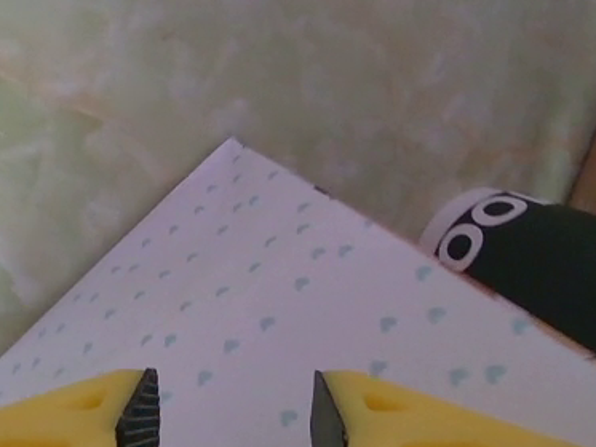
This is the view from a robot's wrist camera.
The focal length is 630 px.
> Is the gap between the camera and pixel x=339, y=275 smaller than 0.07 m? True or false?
False.
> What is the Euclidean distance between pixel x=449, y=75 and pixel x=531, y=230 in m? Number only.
0.06
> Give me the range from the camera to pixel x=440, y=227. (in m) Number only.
0.26
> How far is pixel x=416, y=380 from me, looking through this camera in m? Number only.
0.12
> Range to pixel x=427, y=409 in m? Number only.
0.08
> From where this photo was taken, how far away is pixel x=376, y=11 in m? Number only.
0.22
